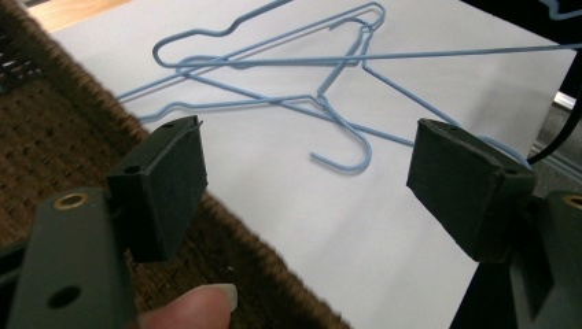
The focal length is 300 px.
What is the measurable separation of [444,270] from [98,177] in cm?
29.8

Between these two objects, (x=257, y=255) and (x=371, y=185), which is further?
(x=371, y=185)

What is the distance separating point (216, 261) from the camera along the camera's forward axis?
0.217 m

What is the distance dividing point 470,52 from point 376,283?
1.151 ft

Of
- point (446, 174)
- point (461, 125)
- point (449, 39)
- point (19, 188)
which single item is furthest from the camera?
point (449, 39)

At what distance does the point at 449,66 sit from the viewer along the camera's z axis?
1.266 feet

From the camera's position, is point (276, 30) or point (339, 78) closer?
point (339, 78)

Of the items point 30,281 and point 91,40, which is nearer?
point 30,281

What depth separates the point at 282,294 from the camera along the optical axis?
11.5cm

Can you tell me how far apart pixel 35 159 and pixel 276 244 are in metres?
0.218

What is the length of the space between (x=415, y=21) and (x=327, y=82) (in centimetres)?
20.7

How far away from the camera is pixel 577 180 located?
3.673 feet

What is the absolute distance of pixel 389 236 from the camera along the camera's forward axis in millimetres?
254

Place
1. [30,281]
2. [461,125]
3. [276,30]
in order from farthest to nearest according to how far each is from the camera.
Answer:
1. [276,30]
2. [461,125]
3. [30,281]

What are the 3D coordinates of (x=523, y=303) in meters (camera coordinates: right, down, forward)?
(0.052, 0.031, 0.065)

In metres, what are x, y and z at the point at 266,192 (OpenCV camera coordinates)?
(-0.020, 0.025, 0.263)

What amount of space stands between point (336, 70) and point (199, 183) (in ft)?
0.947

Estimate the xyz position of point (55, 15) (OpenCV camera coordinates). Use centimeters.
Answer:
(-30.0, -19.0, 37.8)

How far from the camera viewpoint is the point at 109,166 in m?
0.255

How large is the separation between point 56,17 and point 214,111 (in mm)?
268

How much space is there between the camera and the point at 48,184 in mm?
241

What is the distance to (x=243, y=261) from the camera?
140 mm

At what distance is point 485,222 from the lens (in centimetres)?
7.7
